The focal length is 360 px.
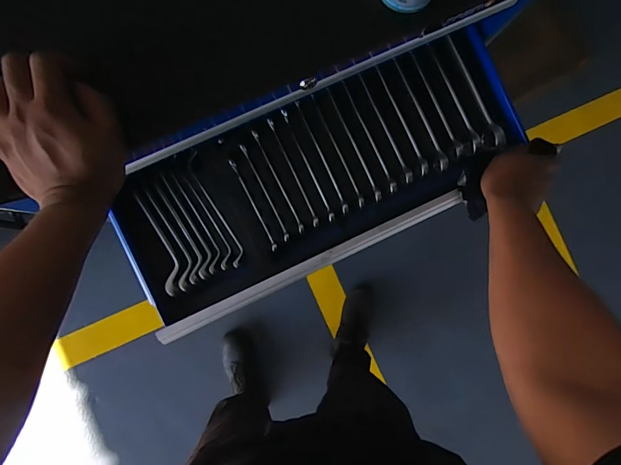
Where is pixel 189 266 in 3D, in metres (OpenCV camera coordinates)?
(-0.166, 0.046, 0.507)

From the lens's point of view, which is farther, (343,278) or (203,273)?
(343,278)

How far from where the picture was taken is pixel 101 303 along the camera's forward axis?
1.255m

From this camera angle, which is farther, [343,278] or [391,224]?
[343,278]

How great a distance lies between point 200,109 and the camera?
0.385 m

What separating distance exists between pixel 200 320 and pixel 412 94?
1.448 feet

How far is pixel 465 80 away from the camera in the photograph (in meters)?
0.539

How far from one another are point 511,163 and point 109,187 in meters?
0.469

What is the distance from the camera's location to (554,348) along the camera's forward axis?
0.279 metres

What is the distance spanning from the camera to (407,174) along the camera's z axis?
0.530m

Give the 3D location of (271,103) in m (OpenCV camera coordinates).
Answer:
(-0.043, -0.145, 0.411)

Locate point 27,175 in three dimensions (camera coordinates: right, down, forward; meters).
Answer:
(-0.248, -0.050, 0.327)

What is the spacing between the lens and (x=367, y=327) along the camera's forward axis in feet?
4.003

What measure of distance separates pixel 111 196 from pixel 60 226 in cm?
5.1

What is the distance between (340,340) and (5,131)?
3.462 feet

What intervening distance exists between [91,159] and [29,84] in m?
0.073

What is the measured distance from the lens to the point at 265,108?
41.2cm

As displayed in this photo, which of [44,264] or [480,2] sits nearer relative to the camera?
[44,264]

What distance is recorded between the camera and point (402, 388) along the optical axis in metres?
1.176

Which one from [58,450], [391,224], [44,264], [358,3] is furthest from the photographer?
[58,450]

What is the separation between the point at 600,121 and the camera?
4.350 ft

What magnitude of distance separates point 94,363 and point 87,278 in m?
0.282

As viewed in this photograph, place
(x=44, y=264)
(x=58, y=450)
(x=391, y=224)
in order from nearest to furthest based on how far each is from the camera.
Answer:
(x=44, y=264), (x=391, y=224), (x=58, y=450)
